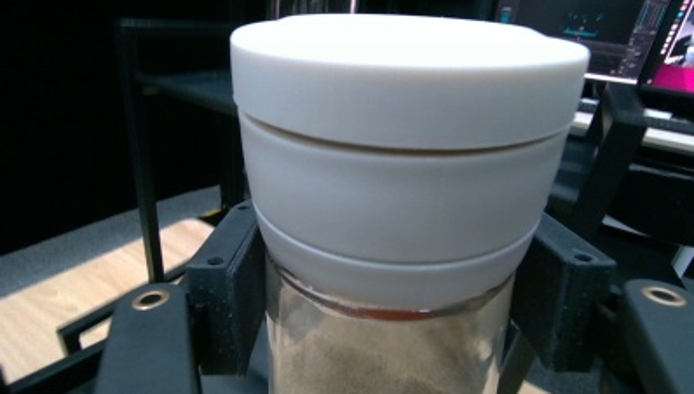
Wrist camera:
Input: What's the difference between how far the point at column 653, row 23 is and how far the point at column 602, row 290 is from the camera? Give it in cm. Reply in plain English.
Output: I'd say 139 cm.
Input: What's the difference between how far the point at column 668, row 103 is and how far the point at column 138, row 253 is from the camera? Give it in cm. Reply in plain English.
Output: I'd say 104 cm.
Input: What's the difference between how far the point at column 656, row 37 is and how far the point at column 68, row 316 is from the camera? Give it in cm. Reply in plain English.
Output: I'd say 107 cm.
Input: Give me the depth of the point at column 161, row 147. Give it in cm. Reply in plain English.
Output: I'd estimate 149 cm.
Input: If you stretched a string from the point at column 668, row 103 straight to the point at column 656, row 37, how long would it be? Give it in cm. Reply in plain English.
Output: The distance is about 28 cm.
